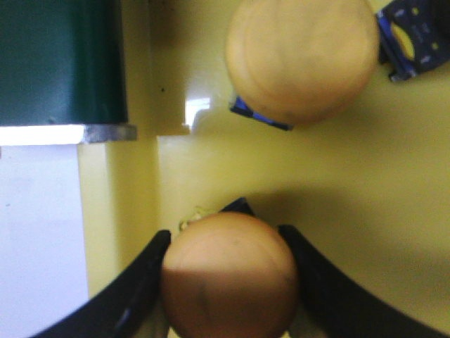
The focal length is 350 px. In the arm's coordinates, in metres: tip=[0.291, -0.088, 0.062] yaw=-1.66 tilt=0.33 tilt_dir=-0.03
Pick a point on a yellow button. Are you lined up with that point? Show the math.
Yellow button: at (403, 41)
Going straight down, the gripper lands at: (231, 256)
Error right in the image ≈ 0.063 m
Error up in the image ≈ 0.073 m
Image right, in the arm's axes = (cos(yaw), sin(yaw)) = (cos(-1.66), sin(-1.66)) = (-0.089, -0.996)
Image up, in the arm's axes = (-sin(yaw), cos(yaw)) = (0.996, -0.089)
Move = error right × image right + error up × image up = 0.063 × (-0.089, -0.996) + 0.073 × (0.996, -0.089) = (0.067, -0.069) m
Goal = tip + move = (0.291, -0.088) + (0.067, -0.069) = (0.358, -0.157) m
Length of the move = √(0.067² + (-0.069)²) = 0.096 m
Lined up (within 0.02 m)? 0.096 ≥ 0.02, so no
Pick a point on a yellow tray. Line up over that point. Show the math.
Yellow tray: at (365, 212)
Going straight down, the gripper lands at: (231, 256)
Error right in the image ≈ 0.063 m
Error up in the image ≈ 0.005 m
Image right, in the arm's axes = (cos(yaw), sin(yaw)) = (cos(-1.66), sin(-1.66)) = (-0.089, -0.996)
Image up, in the arm's axes = (-sin(yaw), cos(yaw)) = (0.996, -0.089)
Move = error right × image right + error up × image up = 0.063 × (-0.089, -0.996) + 0.005 × (0.996, -0.089) = (-0.001, -0.063) m
Goal = tip + move = (0.291, -0.088) + (-0.001, -0.063) = (0.290, -0.151) m
Length of the move = √((-0.001)² + (-0.063)²) = 0.063 m
Lined up before moving (within 0.02 m)? 0.063 ≥ 0.02, so no
